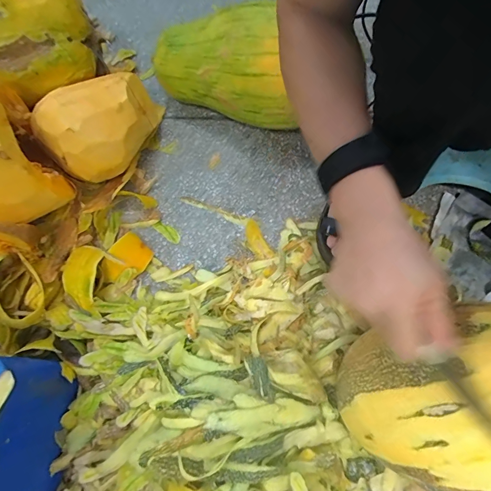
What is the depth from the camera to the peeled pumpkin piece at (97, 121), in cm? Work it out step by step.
Edge pixels: (54, 159), (143, 85)
Physical size parallel to the image plane ≈ 18.0 cm
Size in pixels = sqrt((143 - 54)^2 + (159 - 85)^2) = 116 px
Focal length ≈ 340 px
Depth = focal length * physical size / size in pixels = 340 * 18.0 / 116 = 52.8 cm
